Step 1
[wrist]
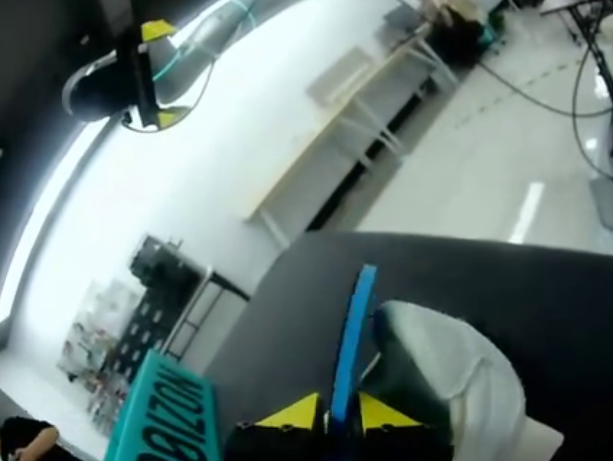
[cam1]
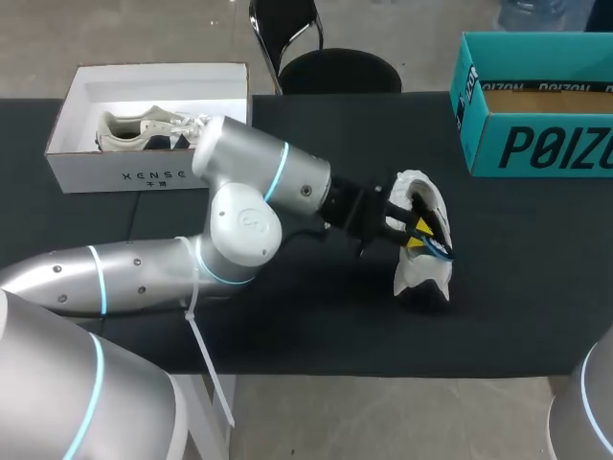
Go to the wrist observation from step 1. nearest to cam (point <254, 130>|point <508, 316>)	Point <508, 316>
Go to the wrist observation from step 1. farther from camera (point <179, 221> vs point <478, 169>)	Point <179, 221>
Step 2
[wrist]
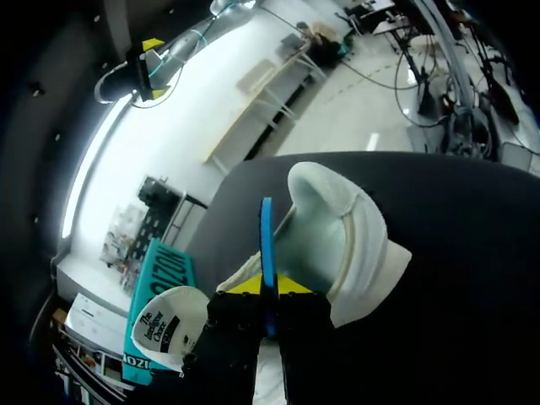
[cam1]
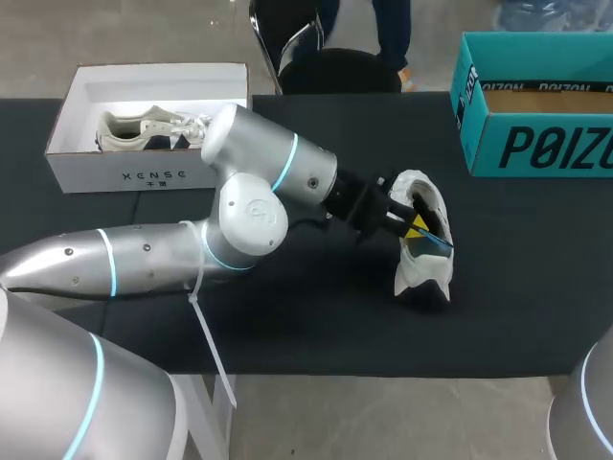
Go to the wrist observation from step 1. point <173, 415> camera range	0.39 m
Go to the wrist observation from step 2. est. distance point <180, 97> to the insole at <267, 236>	3.16 m
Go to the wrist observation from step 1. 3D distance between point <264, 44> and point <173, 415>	3.49 m
